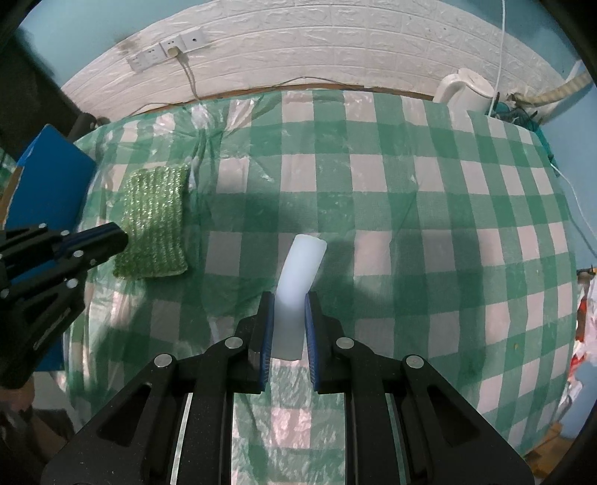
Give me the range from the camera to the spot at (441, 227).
0.162 m.
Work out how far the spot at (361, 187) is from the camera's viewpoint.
0.178 m.
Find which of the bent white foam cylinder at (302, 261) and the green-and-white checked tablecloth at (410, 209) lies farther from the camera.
The green-and-white checked tablecloth.
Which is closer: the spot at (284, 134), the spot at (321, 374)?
The spot at (321, 374).
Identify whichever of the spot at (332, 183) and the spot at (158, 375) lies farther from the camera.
The spot at (332, 183).
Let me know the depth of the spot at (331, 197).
0.180 m.
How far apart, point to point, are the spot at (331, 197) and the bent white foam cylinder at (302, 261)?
0.081 m.
